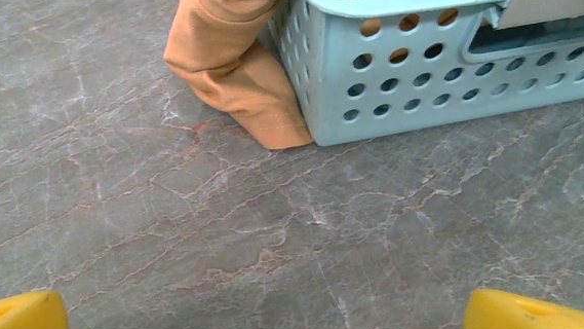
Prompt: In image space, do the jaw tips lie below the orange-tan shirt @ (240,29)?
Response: Yes

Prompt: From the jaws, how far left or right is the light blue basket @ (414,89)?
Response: Right: 65 mm

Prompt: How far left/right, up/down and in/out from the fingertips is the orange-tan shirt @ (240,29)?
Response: Left: 10 mm, up: 47 mm, forward: 106 mm

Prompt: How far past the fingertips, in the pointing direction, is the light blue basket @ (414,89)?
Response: 102 mm

